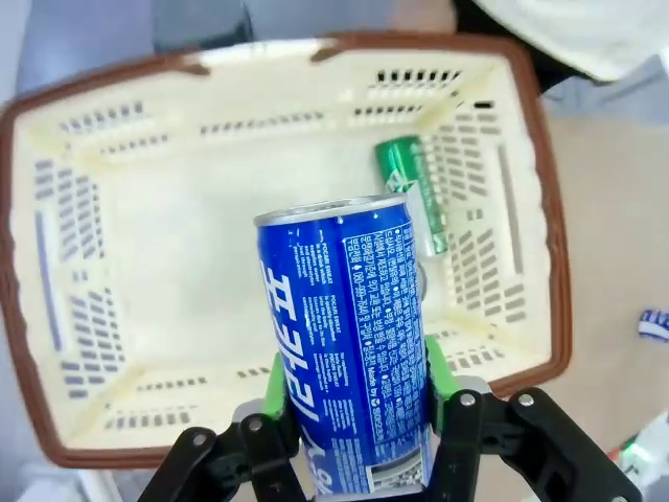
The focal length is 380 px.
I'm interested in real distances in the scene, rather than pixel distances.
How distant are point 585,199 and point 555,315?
0.340 metres

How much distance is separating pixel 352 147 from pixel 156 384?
32.5 centimetres

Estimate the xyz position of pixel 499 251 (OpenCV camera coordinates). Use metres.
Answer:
(0.142, -0.006, 0.309)

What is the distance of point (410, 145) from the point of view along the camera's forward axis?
0.373 m

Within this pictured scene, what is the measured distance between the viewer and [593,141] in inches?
18.65

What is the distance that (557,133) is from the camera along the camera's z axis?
0.461 metres

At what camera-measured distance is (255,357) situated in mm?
394

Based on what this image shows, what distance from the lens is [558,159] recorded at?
461 mm

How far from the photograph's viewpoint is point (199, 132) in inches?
13.07

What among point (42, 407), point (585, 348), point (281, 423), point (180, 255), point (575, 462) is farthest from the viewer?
point (585, 348)

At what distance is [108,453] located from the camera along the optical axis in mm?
188

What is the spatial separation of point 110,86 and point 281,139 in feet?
0.727

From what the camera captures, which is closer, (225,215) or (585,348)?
(225,215)

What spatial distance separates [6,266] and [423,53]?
0.312 metres

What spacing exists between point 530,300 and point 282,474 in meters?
0.250

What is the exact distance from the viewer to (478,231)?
340mm

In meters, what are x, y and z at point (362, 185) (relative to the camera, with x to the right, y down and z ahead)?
(0.030, -0.080, 0.415)

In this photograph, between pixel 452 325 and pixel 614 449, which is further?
pixel 614 449

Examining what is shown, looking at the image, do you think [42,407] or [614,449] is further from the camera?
[614,449]

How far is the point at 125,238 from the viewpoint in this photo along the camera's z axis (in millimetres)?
373

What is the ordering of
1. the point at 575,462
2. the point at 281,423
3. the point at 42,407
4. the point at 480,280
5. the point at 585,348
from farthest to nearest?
the point at 585,348
the point at 480,280
the point at 42,407
the point at 281,423
the point at 575,462

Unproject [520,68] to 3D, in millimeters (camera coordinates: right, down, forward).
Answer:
(136, -139, 232)

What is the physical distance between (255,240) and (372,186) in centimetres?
14.1
